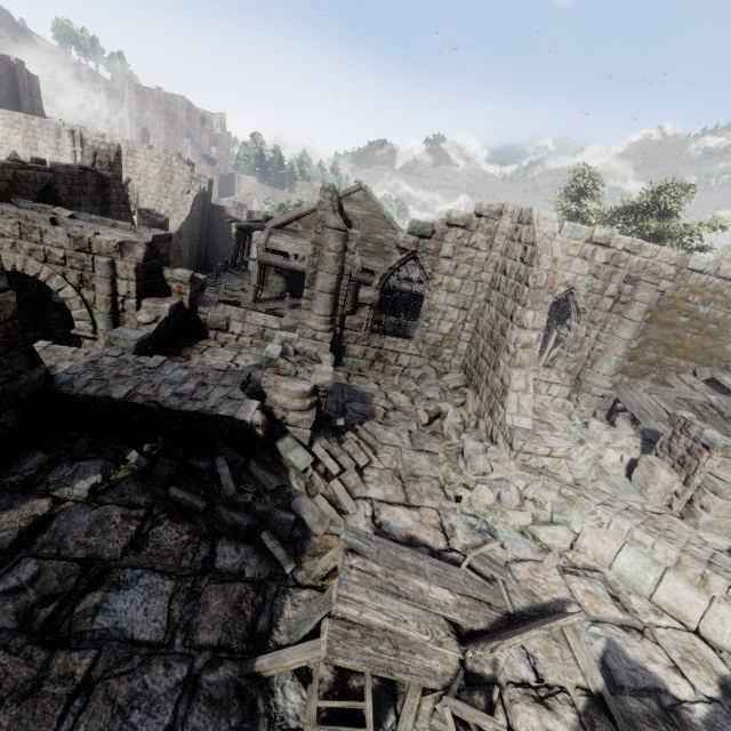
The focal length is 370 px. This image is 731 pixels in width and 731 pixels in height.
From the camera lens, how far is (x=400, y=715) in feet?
12.9

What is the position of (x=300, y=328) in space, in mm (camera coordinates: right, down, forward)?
(-2084, -1199, 11805)

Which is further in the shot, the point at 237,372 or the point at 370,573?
the point at 237,372

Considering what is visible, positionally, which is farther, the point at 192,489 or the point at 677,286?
the point at 677,286

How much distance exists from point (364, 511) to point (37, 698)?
14.6 feet

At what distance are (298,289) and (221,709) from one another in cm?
1754

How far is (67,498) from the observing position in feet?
18.1

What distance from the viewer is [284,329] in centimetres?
1198

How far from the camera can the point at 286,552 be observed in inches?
210

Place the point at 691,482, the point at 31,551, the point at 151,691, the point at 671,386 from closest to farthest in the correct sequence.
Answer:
the point at 151,691 < the point at 31,551 < the point at 691,482 < the point at 671,386

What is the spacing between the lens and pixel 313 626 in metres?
4.39

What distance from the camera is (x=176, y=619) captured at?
4.33 meters

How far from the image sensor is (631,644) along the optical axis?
540 centimetres

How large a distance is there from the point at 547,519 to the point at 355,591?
4860 mm

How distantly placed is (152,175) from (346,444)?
33.5m

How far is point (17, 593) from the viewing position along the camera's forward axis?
13.9ft

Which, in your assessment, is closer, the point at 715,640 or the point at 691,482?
the point at 715,640

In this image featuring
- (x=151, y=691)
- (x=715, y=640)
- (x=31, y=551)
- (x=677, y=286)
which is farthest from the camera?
(x=677, y=286)

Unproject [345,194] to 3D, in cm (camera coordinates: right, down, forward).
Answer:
(-99, -850, 1819)

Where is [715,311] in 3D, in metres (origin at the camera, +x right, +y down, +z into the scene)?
(11.88, -1.84, 12.41)

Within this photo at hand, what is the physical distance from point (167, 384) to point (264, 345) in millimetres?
5633

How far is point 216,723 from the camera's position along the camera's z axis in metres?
3.57

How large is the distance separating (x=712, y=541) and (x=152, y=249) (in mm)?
15967
